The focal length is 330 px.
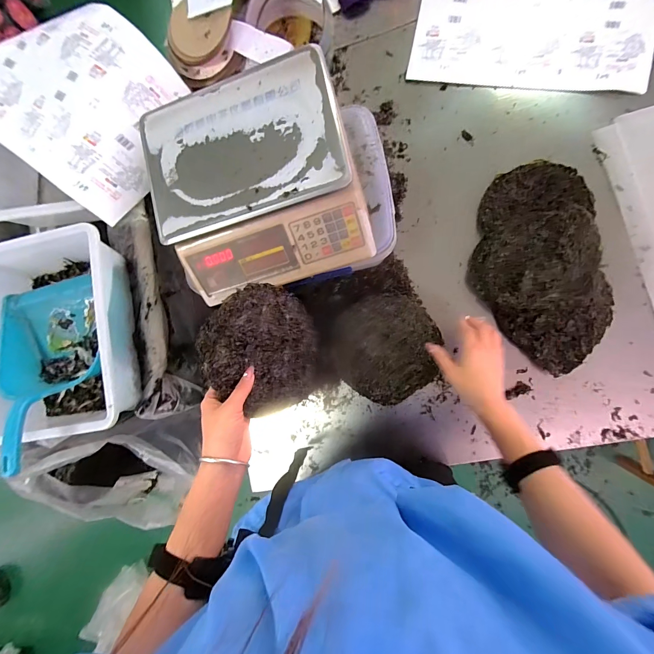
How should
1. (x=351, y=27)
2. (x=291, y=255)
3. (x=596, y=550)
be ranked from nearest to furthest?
(x=596, y=550) < (x=291, y=255) < (x=351, y=27)

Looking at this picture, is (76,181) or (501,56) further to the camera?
(501,56)

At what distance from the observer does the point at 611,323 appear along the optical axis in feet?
2.111

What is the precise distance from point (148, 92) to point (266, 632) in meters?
0.803

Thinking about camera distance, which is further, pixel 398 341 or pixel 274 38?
pixel 274 38

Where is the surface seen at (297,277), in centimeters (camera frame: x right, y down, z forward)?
(-5.1, -8.6, 56.8)

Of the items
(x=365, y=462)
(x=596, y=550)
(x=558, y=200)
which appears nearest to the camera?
(x=596, y=550)

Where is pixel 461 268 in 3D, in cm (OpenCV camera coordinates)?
(29.1, -12.7, 71.0)

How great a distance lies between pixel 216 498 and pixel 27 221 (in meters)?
0.746

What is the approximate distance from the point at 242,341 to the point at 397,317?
0.302 m

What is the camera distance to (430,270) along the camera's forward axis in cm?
72.3

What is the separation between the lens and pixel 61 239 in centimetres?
71.0

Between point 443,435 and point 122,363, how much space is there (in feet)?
2.084

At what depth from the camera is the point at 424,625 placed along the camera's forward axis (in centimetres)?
18.3

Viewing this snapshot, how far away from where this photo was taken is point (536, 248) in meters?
0.624

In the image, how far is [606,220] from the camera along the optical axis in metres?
0.653

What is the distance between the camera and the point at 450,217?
28.54 inches

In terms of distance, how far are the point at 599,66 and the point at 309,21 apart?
0.654m

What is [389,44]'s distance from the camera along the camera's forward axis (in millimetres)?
772

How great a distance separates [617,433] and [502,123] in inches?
26.72

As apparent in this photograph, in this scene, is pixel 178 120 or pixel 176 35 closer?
pixel 178 120

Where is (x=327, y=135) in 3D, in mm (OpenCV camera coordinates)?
(1, -279, 478)

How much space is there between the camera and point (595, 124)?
0.683 meters
